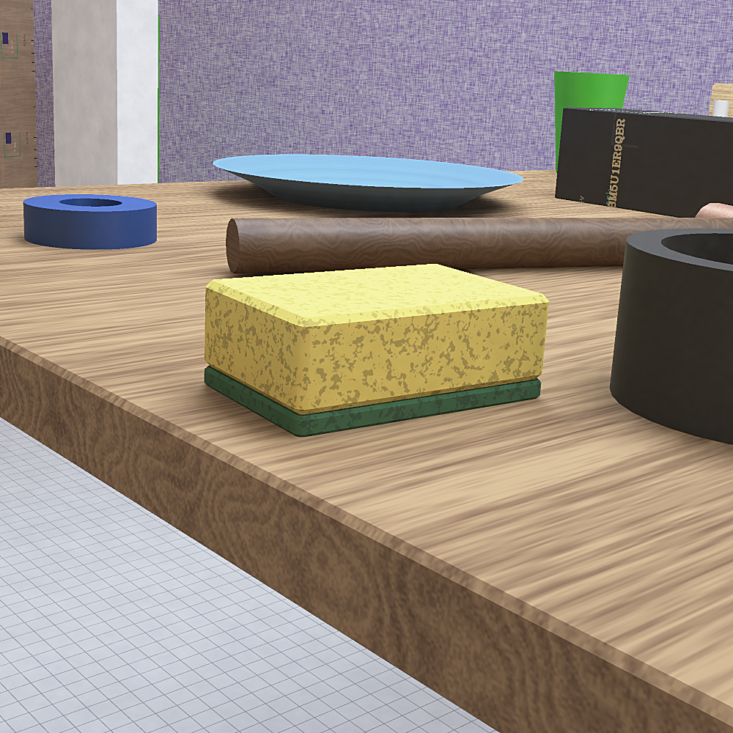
**Need depth of the plate at [367, 176] from the camera. (in centimeters) Return JSON.**
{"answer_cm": 89}

**Need depth of the sponge at [371, 345] from the camera. (in centimeters) Return JSON.**
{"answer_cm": 31}

**Need depth of pixel [465, 286] from the camera. (in centimeters) Return JSON.**
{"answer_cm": 35}

**Need depth of pixel [231, 259] from the camera. (in centimeters) Return JSON.**
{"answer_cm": 52}

**Need depth of pixel [695, 164] from the camera. (in centimeters) Return JSON.**
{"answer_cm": 79}

**Need depth of pixel [518, 99] from the camera. (in centimeters) Return JSON.**
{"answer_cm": 343}

